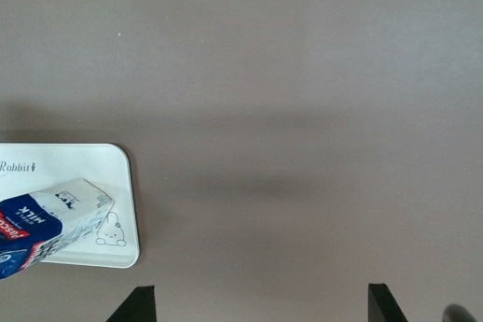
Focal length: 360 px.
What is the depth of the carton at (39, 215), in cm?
50.9
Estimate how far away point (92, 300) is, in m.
0.67
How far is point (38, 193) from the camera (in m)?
0.52
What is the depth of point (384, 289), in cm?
13.8
